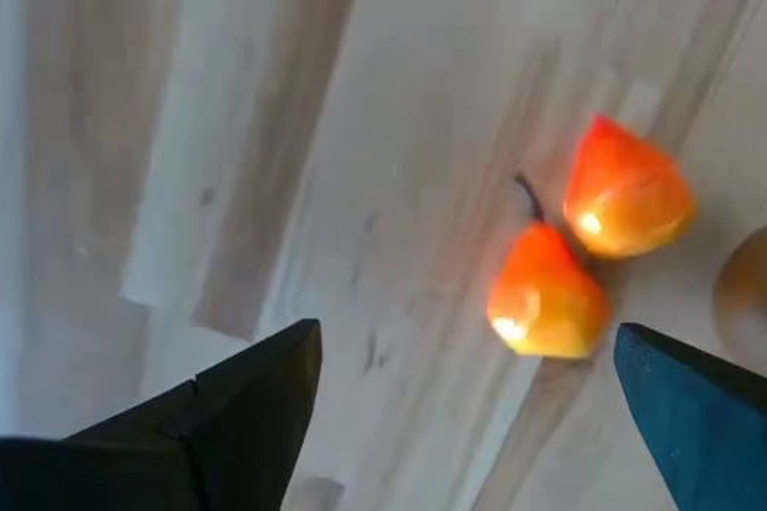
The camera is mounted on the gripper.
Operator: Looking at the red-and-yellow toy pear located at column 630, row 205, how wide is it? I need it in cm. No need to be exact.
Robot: 3
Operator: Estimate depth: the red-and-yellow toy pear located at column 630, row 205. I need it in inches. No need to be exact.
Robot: 4
